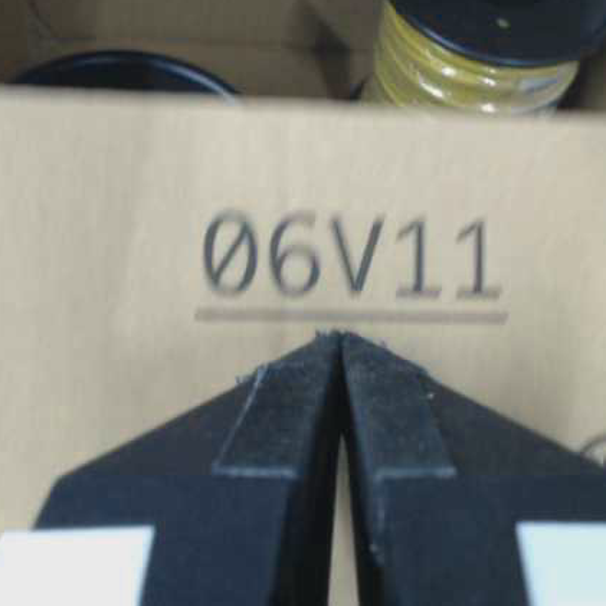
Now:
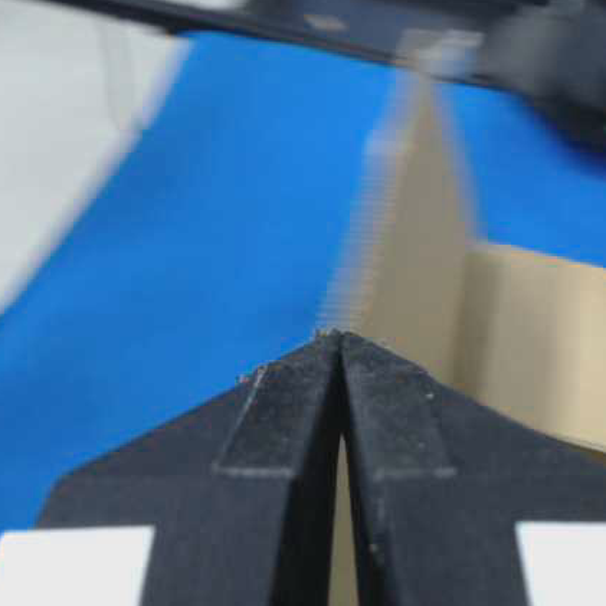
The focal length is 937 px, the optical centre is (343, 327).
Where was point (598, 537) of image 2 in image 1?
on the gripper
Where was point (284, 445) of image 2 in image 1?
on the gripper
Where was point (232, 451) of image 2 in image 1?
on the gripper
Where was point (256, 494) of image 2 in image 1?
on the gripper
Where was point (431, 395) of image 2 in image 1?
on the gripper
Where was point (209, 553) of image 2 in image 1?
on the gripper
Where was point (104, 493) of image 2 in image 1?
on the gripper
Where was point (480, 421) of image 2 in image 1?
on the gripper
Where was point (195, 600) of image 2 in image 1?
on the gripper
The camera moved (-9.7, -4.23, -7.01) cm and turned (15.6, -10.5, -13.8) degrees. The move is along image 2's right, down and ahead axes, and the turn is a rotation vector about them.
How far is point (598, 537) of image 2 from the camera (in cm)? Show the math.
Same point in image 1: it moves with the camera, so can't triangulate
Depth ≈ 8.2 cm
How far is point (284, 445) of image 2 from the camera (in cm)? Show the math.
Same point in image 1: it moves with the camera, so can't triangulate
Depth ≈ 10.5 cm
